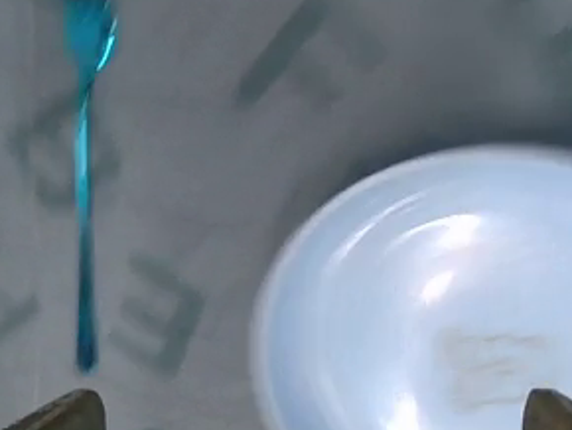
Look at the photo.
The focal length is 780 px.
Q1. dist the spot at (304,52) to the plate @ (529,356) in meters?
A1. The 3D distance between the spot at (304,52) and the plate @ (529,356) comes to 0.147 meters.

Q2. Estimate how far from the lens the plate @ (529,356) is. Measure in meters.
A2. The distance from the camera to the plate @ (529,356) is 0.301 meters.

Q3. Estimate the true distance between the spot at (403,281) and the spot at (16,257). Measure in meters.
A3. The direct distance between the spot at (403,281) and the spot at (16,257) works out to 0.194 meters.

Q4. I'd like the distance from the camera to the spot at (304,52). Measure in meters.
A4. The estimated depth of the spot at (304,52) from the camera is 0.295 meters.

